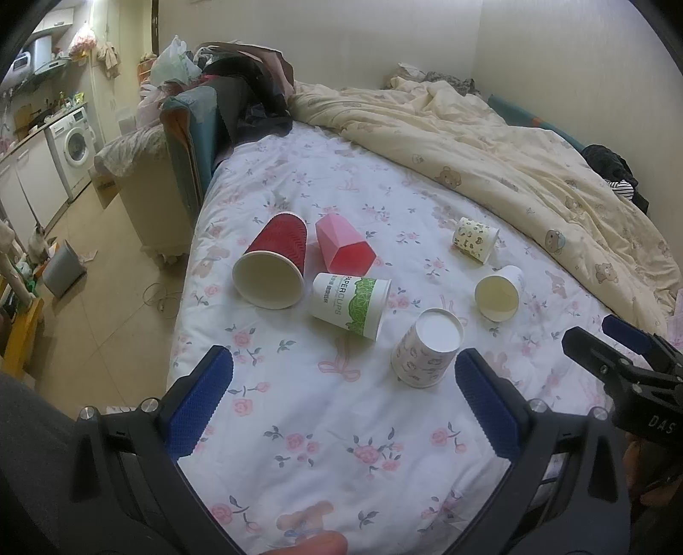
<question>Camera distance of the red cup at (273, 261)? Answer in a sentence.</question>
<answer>It's about 0.276 m away.</answer>
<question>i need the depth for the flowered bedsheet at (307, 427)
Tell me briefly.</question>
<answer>About 0.220 m.</answer>
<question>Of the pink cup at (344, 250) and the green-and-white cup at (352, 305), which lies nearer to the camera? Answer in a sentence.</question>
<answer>The green-and-white cup is in front.</answer>
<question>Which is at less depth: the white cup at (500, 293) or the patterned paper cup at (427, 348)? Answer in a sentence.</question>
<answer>It looks like the patterned paper cup is nearer.</answer>
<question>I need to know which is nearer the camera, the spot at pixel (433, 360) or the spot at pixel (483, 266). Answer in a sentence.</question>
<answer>The spot at pixel (433, 360) is closer.</answer>
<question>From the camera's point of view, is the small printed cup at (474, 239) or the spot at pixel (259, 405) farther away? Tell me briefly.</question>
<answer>Farther: the small printed cup at (474, 239)</answer>
